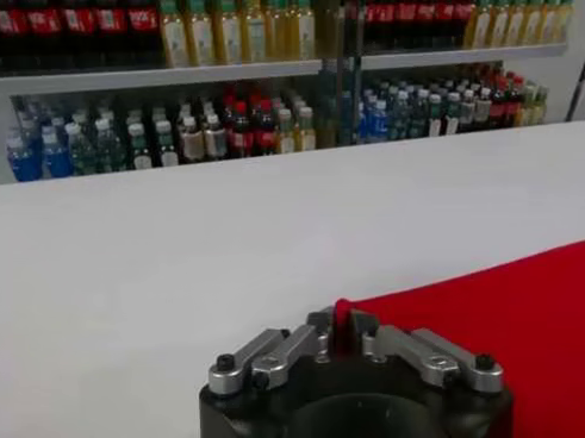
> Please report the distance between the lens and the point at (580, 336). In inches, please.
about 8.4 inches
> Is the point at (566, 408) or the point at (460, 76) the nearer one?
the point at (566, 408)
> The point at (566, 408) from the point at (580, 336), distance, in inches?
about 2.2 inches
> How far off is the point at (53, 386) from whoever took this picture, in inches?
about 7.9 inches
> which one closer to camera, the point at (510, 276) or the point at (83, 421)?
the point at (83, 421)
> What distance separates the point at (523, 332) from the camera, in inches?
about 8.6 inches
